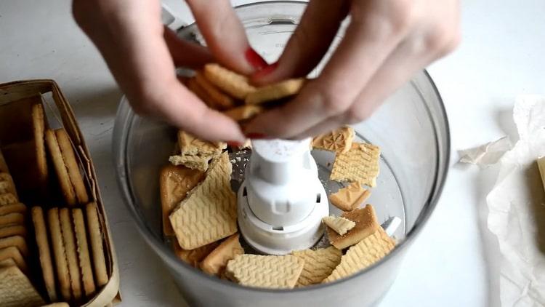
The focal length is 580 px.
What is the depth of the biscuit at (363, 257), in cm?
49.1
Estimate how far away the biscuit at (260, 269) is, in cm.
47.8
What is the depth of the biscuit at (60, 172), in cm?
48.0
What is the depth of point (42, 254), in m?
0.450
